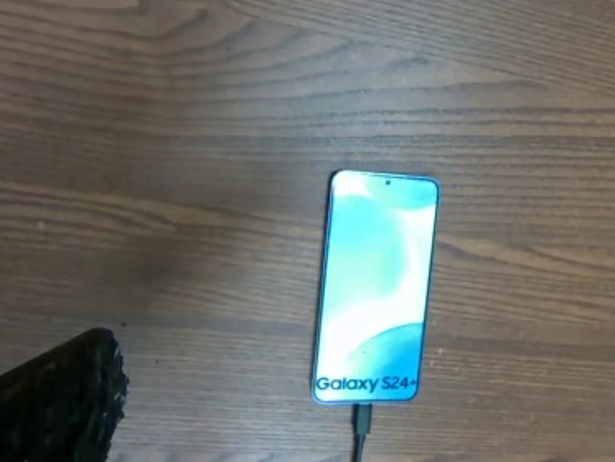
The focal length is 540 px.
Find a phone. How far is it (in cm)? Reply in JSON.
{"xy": [381, 203], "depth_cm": 36.0}
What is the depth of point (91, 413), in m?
0.09
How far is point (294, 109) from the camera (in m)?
0.35
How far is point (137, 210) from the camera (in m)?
0.33
